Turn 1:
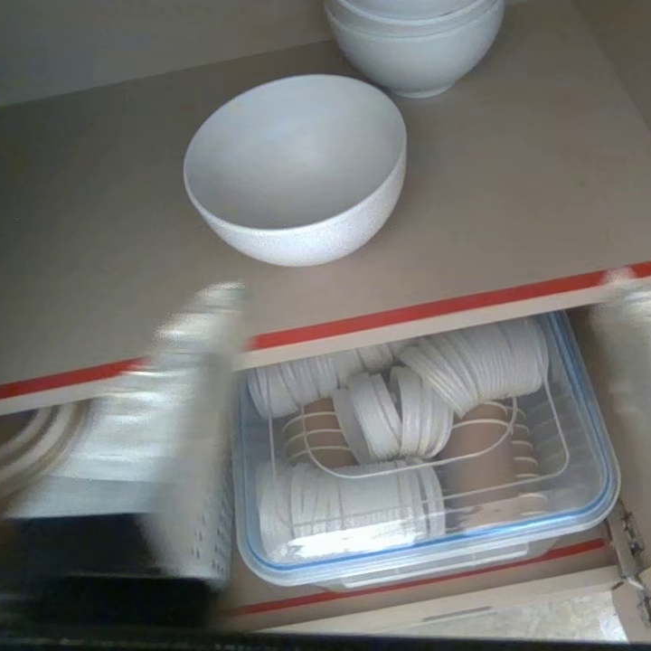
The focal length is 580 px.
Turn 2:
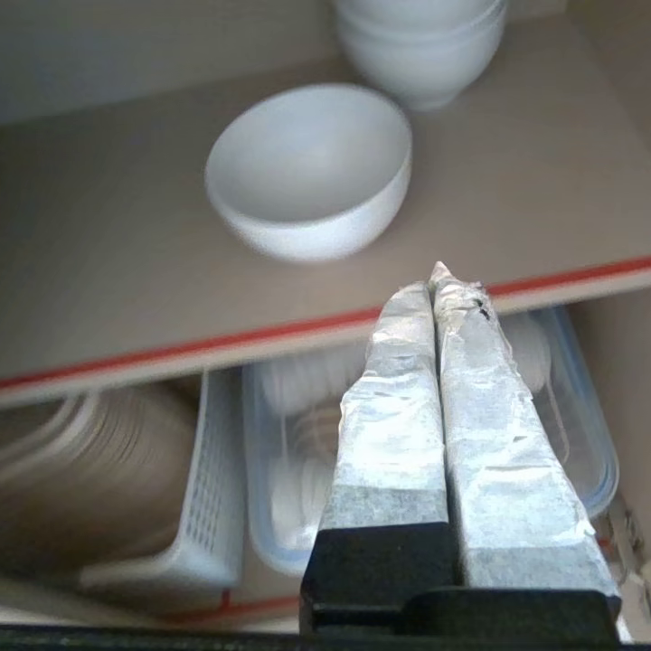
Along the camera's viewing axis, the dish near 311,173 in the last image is fifteen inches out.
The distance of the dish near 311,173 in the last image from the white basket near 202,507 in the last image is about fourteen inches.
